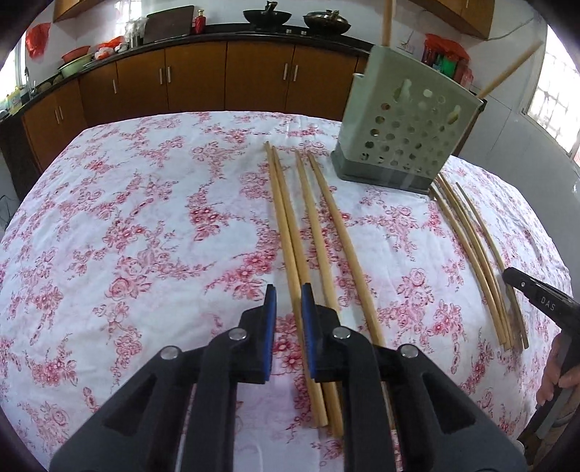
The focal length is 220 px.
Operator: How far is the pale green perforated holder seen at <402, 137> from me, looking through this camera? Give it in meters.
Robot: Approximately 0.183m
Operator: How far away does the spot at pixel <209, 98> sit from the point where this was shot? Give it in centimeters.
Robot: Approximately 111.3cm
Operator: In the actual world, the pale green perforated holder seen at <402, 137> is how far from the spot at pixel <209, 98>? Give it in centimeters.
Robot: Approximately 133.8cm
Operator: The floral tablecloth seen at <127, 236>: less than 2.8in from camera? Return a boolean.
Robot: False
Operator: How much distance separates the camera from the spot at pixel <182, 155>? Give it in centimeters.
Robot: Approximately 21.7cm
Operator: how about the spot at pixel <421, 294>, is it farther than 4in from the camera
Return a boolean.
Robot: True
